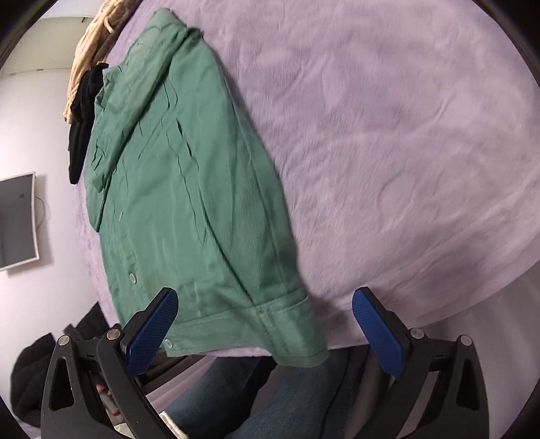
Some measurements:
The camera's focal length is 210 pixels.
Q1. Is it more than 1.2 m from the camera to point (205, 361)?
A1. No.

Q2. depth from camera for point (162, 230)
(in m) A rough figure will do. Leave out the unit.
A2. 0.20

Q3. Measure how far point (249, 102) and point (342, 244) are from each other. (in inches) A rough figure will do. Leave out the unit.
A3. 5

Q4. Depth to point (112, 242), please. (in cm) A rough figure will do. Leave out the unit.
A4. 33

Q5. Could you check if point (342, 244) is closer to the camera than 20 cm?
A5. Yes.

